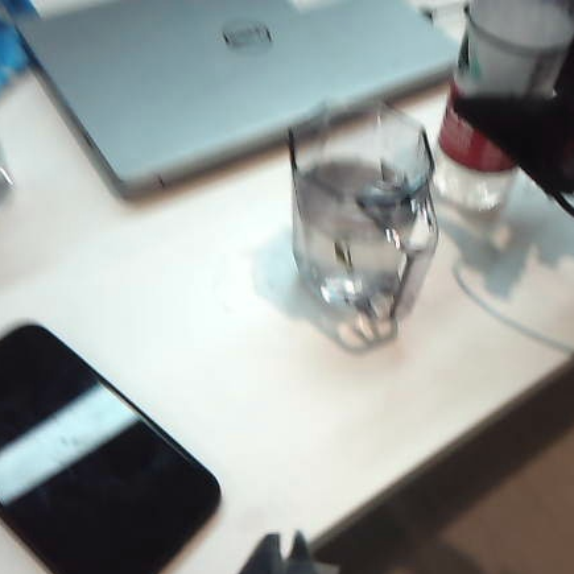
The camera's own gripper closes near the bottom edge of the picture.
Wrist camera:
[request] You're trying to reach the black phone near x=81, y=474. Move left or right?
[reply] left
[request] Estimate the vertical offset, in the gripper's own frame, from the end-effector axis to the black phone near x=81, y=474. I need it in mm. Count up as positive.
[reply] -139
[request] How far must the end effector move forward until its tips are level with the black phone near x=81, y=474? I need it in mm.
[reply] 164
